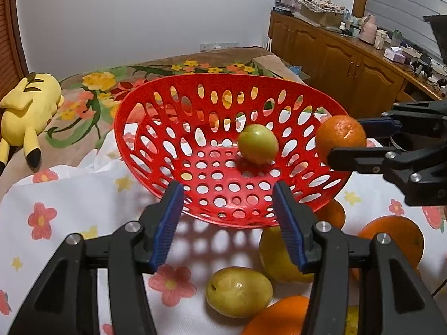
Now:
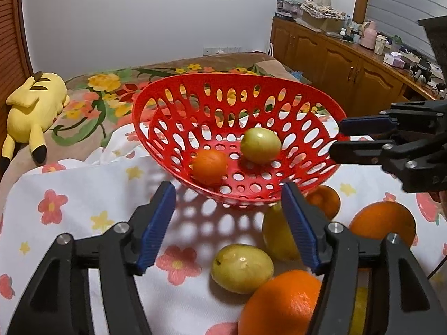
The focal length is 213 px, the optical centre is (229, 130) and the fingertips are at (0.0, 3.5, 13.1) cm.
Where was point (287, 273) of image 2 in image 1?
[287, 298]
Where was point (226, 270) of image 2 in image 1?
[221, 297]
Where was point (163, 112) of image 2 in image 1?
[152, 117]
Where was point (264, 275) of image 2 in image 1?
[263, 301]
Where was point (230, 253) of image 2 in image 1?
[225, 279]
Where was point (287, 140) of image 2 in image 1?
[287, 146]
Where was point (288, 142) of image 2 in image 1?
[289, 149]
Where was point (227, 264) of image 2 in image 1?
[222, 291]
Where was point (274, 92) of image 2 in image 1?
[274, 93]
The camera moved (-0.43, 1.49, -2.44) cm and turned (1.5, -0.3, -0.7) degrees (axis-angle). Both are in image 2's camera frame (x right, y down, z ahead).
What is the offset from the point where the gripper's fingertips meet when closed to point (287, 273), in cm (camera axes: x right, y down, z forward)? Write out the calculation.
Same point in image 1: (287, 298)
Lens distortion: too large to triangulate
Depth by eye ≈ 13.4 cm
Right of the camera ≈ 4.5 cm
Down from the camera ≈ 11.2 cm
Offset = (right, down, depth) − fingertips = (4.5, 11.2, 13.4) − (0.0, 3.5, 13.1) = (4.5, 7.7, 0.3) cm
Between the fingers? no
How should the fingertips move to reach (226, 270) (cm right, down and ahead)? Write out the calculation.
Same point in image 1: (221, 297)
Lens distortion: too large to triangulate
Depth by eye ≈ 14.4 cm
Right of the camera ≈ -0.3 cm
Down from the camera ≈ 11.3 cm
Offset = (right, down, depth) − fingertips = (-0.3, 11.3, 14.4) − (0.0, 3.5, 13.1) = (-0.3, 7.8, 1.3) cm
Between the fingers? no
